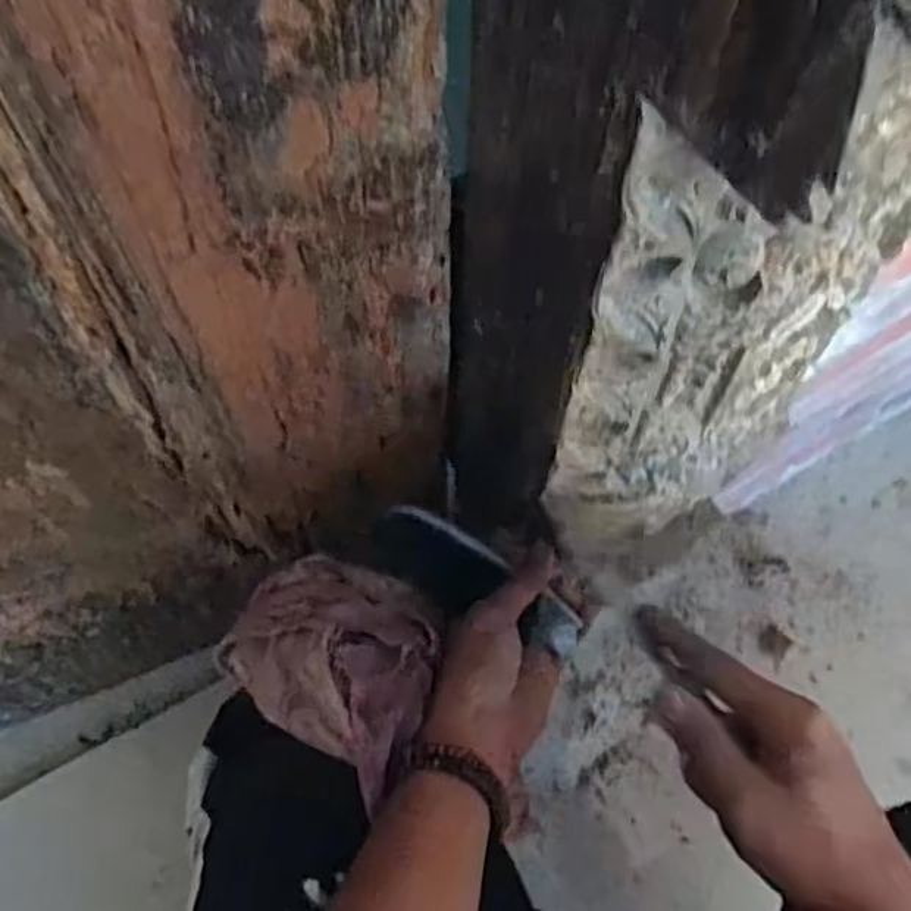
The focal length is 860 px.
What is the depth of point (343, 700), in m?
0.480
